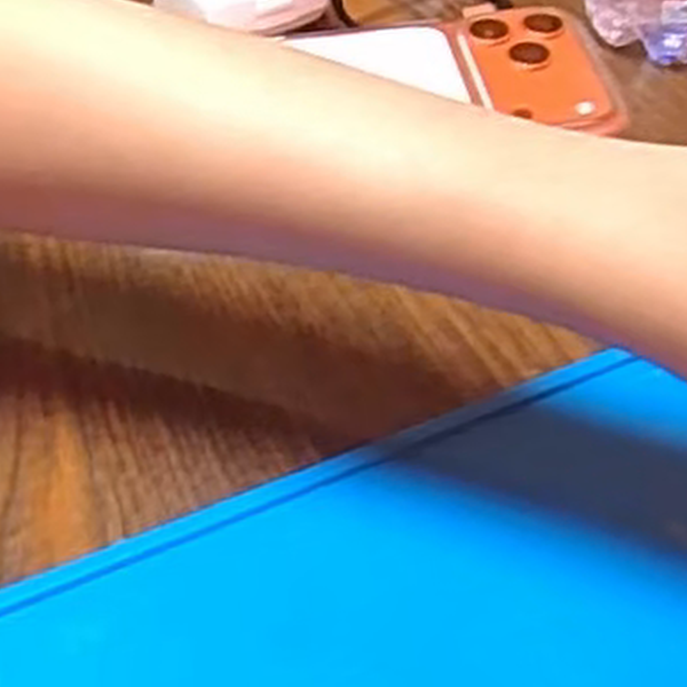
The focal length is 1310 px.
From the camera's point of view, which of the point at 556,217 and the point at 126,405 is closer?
the point at 556,217

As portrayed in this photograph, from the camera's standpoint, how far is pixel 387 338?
0.35 metres

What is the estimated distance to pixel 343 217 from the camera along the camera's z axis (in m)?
0.26

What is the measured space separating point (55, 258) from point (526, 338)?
0.14 m

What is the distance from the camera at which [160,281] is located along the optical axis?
38.0 centimetres

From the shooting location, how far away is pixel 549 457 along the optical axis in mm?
320

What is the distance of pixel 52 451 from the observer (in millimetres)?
336

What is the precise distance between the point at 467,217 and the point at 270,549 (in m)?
0.10

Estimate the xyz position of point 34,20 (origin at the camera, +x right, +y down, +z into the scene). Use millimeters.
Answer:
(-66, -69, 283)

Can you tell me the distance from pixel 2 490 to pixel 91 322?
0.06m

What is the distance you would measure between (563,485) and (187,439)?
0.10 meters

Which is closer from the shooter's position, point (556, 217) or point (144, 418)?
point (556, 217)

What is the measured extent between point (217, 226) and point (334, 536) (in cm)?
8.0

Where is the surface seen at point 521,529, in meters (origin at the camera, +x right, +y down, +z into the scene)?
(0.041, 0.043, 0.305)

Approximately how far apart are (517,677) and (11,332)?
0.578 feet

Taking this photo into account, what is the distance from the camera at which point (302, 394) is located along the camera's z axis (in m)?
0.34

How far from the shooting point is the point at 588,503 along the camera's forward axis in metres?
0.31

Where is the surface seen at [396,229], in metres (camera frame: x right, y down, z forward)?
(0.011, -0.022, 0.255)

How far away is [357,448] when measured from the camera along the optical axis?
32.6 cm

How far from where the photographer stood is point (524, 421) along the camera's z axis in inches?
12.97
